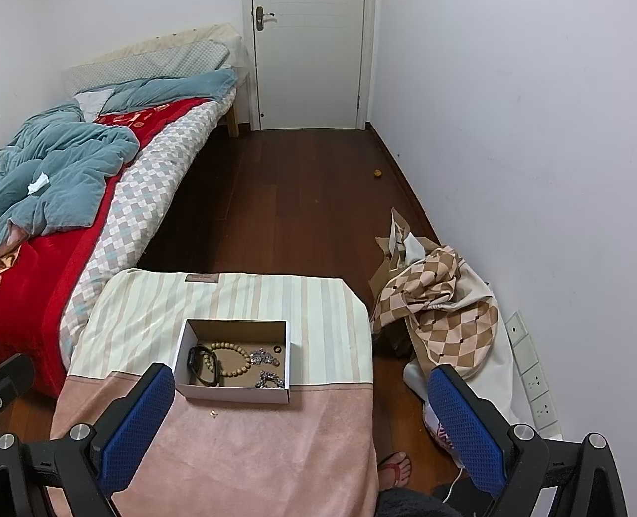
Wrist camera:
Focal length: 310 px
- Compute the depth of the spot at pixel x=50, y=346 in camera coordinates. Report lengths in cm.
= 44.9
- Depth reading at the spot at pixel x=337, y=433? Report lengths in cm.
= 41.9
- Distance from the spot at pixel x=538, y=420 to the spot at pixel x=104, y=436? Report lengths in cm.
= 92.4
